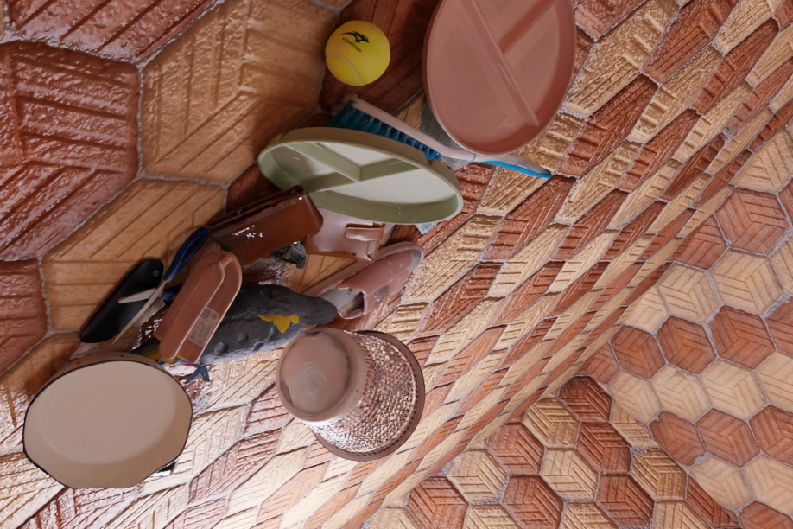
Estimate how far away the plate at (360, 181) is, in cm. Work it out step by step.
Opposite edges: (261, 152), (462, 202)
Physical size across the line of sight ~ 22.8 cm
Size in pixels = sqrt((462 - 261)**2 + (202 - 152)**2) = 207 px
Focal length ~ 790 px
Distance from the camera = focal length * physical size / size in pixels = 790 * 22.8 / 207 = 87.0 cm
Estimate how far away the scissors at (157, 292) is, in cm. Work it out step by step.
Opposite edges: (207, 228), (114, 340)
Physical size across the line of sight ~ 16.8 cm
Size in pixels = sqrt((207 - 114)**2 + (340 - 228)**2) = 146 px
Distance from the camera = focal length * physical size / size in pixels = 790 * 16.8 / 146 = 90.9 cm
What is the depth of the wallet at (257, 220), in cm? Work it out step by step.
Opposite edges: (220, 246), (315, 206)
Physical size across the line of sight ~ 12.4 cm
Size in pixels = sqrt((315 - 220)**2 + (246 - 206)**2) = 103 px
Distance from the camera = focal length * physical size / size in pixels = 790 * 12.4 / 103 = 95.1 cm
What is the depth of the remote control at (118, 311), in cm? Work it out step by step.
Opposite edges: (159, 260), (88, 343)
Physical size across the line of sight ~ 12.7 cm
Size in pixels = sqrt((159 - 88)**2 + (343 - 260)**2) = 109 px
Distance from the camera = focal length * physical size / size in pixels = 790 * 12.7 / 109 = 92.0 cm
